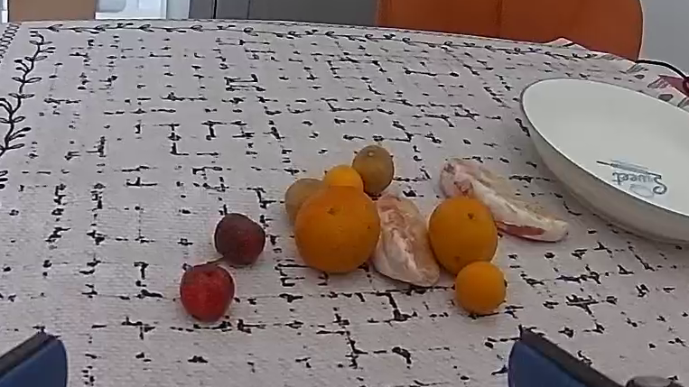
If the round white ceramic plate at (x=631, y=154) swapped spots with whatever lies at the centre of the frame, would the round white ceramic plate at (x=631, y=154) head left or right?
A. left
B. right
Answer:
A
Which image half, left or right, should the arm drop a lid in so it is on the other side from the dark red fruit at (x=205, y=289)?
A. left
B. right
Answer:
B
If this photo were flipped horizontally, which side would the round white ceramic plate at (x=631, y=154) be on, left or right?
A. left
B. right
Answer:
A
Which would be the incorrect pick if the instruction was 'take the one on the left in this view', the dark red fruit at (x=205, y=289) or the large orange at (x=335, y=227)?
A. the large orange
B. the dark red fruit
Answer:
A
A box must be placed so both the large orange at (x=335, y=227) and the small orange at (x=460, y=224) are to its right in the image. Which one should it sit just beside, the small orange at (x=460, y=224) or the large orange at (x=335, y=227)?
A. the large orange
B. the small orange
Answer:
A
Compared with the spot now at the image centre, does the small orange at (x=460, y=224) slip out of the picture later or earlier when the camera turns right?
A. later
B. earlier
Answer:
A
